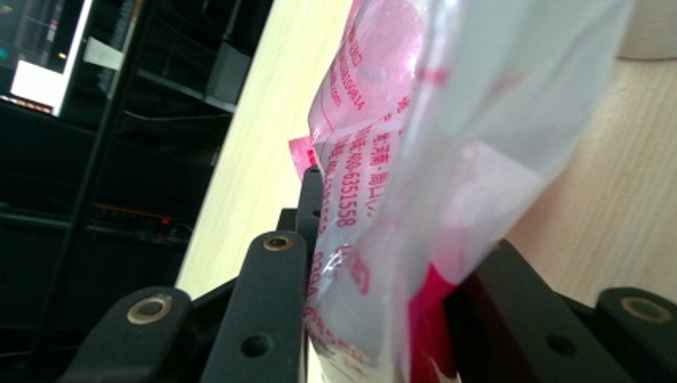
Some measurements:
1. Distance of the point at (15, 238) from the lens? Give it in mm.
1511 millimetres
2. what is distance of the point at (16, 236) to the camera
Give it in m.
1.52 metres
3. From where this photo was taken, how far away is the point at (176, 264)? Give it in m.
1.48 metres
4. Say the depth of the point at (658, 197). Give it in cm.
12 centimetres
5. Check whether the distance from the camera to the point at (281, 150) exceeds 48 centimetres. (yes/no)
No
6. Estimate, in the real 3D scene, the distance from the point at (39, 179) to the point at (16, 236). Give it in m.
0.30 metres
